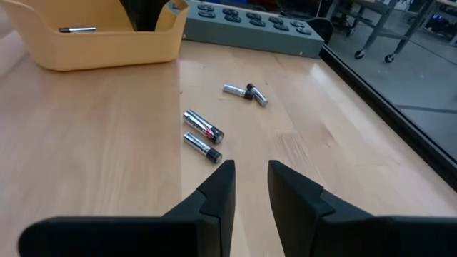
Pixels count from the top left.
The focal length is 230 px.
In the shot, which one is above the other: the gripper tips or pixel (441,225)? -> In the shot, the gripper tips are above pixel (441,225).
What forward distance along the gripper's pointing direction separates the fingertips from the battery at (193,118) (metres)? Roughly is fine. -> The battery at (193,118): 0.14 metres.
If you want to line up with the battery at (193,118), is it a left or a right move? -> The battery at (193,118)? left.
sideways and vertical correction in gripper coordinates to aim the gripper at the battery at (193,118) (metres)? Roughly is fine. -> Move 0.05 metres left and 0.02 metres down.
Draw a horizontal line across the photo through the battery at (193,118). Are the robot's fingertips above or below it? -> The robot's fingertips appear below the battery at (193,118) in the photo.
